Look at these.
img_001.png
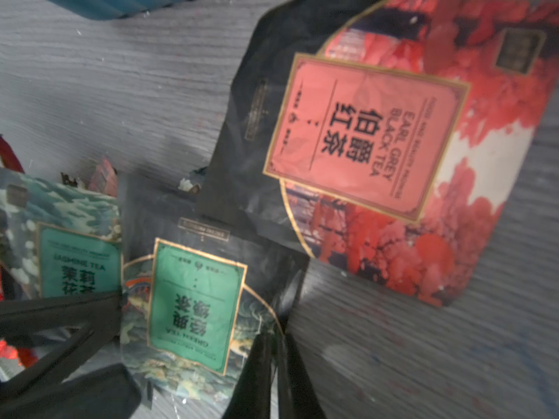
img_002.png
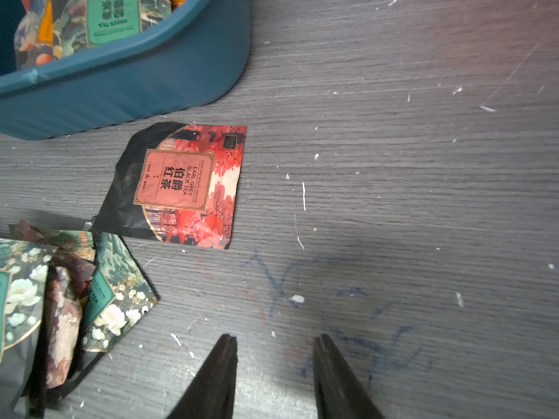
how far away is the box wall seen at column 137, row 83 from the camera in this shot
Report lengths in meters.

0.136 metres.

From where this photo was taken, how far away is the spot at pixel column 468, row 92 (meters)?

0.132 metres.

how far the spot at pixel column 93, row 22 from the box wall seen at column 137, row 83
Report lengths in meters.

0.068 metres.

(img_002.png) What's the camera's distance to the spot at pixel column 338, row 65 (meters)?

0.153 metres.

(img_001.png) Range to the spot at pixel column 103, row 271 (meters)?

0.097 metres.

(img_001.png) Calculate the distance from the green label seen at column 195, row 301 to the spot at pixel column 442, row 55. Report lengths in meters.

0.103 metres.

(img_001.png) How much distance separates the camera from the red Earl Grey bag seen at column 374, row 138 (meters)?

0.067 metres.

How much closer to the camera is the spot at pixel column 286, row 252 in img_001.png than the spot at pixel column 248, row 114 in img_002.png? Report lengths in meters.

0.083 metres.

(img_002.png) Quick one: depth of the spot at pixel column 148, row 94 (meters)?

0.149 metres.

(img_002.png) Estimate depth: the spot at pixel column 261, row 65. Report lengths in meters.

0.167 metres.

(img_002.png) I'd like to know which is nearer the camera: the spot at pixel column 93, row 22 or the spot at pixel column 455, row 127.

The spot at pixel column 455, row 127.

